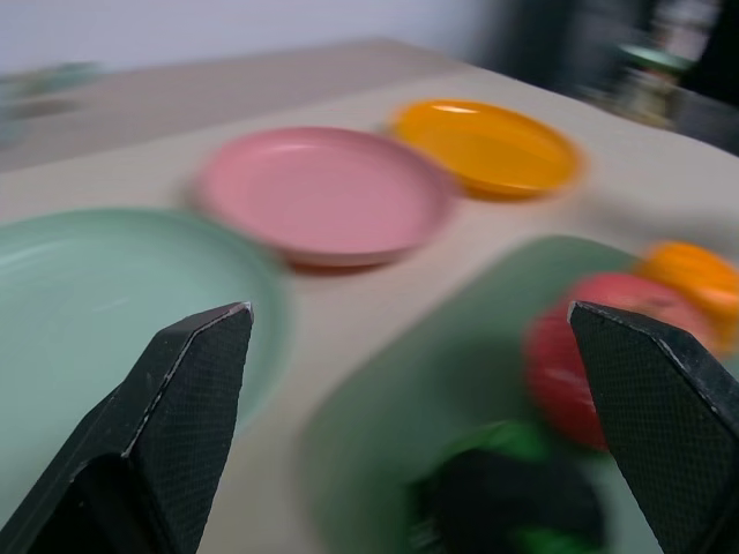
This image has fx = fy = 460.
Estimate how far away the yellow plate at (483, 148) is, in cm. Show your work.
Physical size ~ 18.5 cm
Endpoints: (397, 120), (572, 178)
Size in pixels = sqrt((572 - 397)**2 + (178 - 120)**2) = 184 px
Depth = focal length * physical size / size in pixels = 460 * 18.5 / 184 = 46.2 cm
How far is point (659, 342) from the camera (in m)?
0.073
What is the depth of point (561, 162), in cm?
47.8
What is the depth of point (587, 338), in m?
0.096
